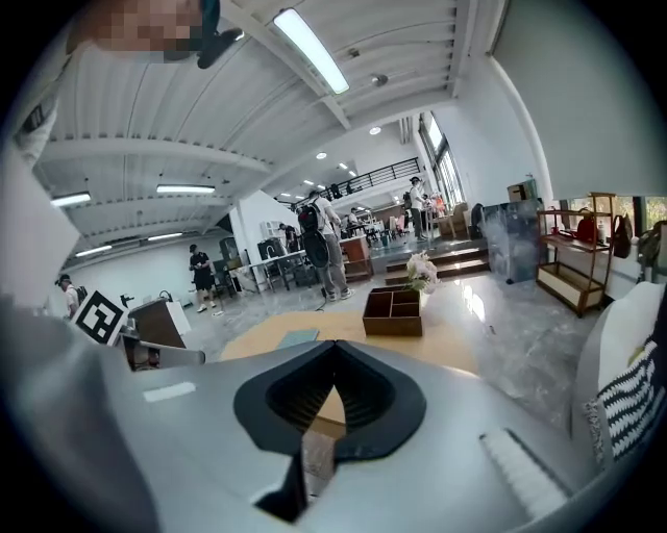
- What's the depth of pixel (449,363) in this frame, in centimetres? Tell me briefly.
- From the lens, pixel (449,363) is about 28.8 centimetres away.
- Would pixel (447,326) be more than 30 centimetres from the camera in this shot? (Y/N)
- Y
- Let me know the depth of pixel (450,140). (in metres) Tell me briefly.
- The depth of pixel (450,140) is 2.232 metres.
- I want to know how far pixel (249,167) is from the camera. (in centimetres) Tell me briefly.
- Looking through the camera, pixel (249,167) is about 245.4 centimetres away.
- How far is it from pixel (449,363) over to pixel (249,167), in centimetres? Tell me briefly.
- The distance from pixel (449,363) to pixel (249,167) is 354.3 centimetres.
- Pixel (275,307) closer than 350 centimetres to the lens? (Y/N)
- Y
